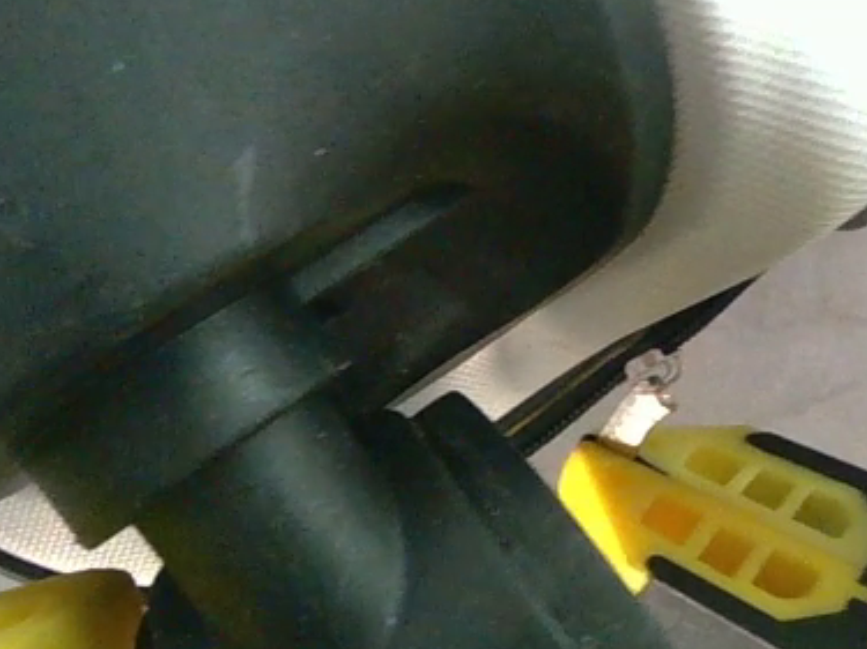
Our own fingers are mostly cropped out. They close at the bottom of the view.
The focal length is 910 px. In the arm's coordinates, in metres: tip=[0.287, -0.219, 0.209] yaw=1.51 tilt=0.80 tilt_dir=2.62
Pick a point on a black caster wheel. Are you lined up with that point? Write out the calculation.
Black caster wheel: pixel (352, 647)
Where the gripper would land, going straight down: (510, 623)
Error right in the image ≈ -0.021 m
Error up in the image ≈ 0.002 m
Image right, in the arm's axes = (cos(yaw), sin(yaw)) = (cos(1.51), sin(1.51)) = (0.061, 0.998)
Image up, in the arm's axes = (-sin(yaw), cos(yaw)) = (-0.998, 0.061)
Move = error right × image right + error up × image up = -0.021 × (0.061, 0.998) + 0.002 × (-0.998, 0.061) = (-0.003, -0.021) m
Goal = tip + move = (0.287, -0.219) + (-0.003, -0.021) = (0.284, -0.240) m
Length of the move = √((-0.003)² + (-0.021)²) = 0.021 m
Lined up (within 0.02 m)? 0.021 ≥ 0.02, so no
